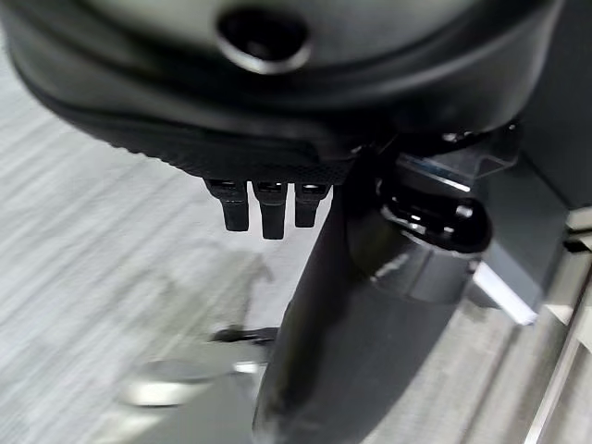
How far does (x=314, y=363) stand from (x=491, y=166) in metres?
0.070

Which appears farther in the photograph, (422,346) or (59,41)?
(422,346)

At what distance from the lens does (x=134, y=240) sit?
568 mm

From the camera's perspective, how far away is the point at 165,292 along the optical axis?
566 mm

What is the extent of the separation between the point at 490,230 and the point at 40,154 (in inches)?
30.04

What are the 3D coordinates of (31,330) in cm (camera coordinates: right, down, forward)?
(-49.8, 17.6, 49.7)

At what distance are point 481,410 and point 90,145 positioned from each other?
1.137 metres

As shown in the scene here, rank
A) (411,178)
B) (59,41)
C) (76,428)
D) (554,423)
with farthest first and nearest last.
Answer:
1. (554,423)
2. (76,428)
3. (411,178)
4. (59,41)

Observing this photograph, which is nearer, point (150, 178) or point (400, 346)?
point (400, 346)

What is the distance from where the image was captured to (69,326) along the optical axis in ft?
1.687

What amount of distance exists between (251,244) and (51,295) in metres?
0.374

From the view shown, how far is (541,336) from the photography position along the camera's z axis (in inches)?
33.34

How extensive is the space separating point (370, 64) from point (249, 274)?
23.55 inches

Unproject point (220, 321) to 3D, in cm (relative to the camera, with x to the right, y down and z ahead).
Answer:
(-18.5, 18.5, 58.4)

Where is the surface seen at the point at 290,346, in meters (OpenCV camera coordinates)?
(-0.006, 0.036, 0.089)

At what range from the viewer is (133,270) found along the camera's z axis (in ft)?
1.832

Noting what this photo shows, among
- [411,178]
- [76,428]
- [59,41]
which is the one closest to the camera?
[59,41]

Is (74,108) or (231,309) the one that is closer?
(74,108)

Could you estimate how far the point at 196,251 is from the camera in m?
0.595

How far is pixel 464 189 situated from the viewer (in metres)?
0.067

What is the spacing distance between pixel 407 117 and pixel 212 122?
0.039m

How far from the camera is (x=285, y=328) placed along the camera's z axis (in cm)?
9.6

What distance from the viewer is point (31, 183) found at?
0.536 meters
